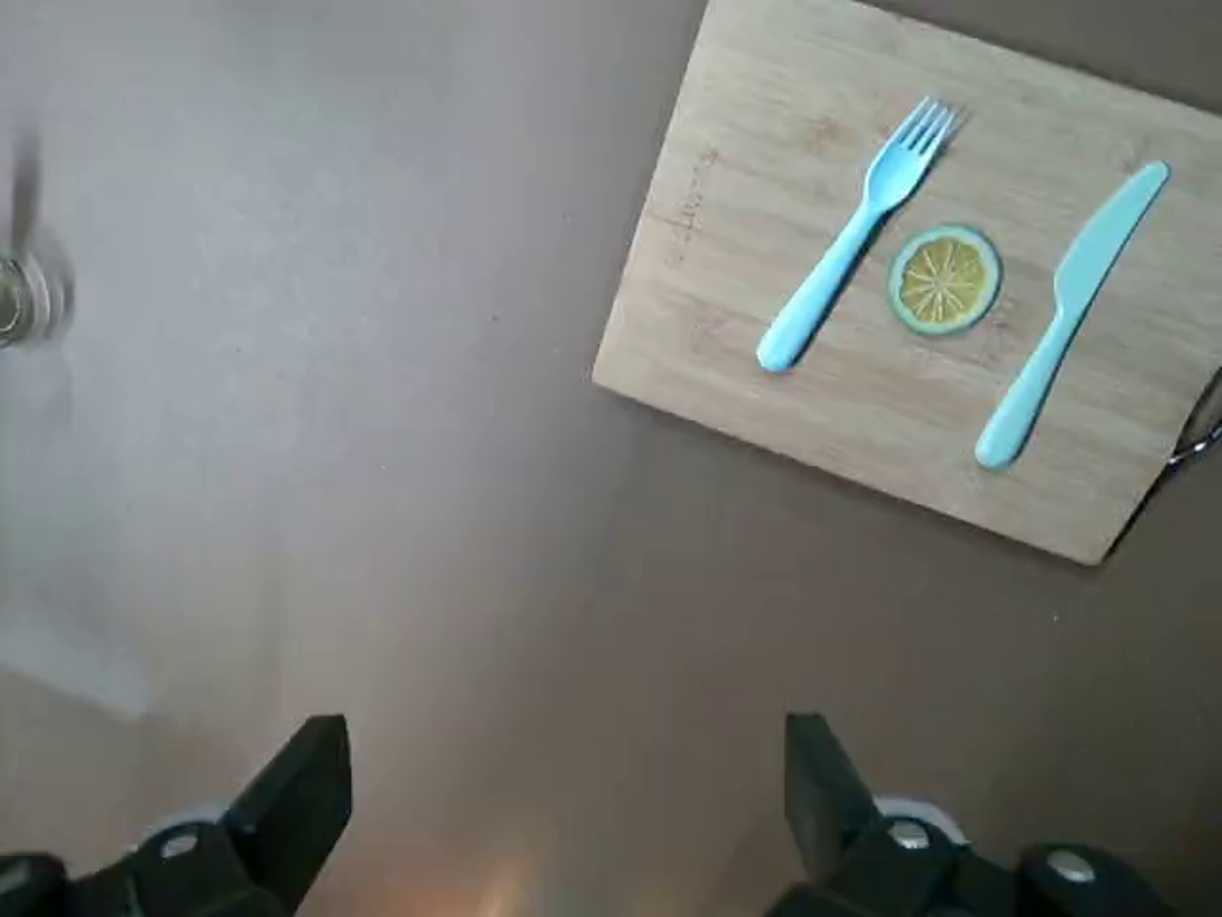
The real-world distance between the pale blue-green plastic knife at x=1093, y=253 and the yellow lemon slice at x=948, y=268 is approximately 74 millimetres.
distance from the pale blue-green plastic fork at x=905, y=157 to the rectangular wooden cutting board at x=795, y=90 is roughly 70 millimetres
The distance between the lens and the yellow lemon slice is 410 millimetres.
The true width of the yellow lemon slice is 58 millimetres.
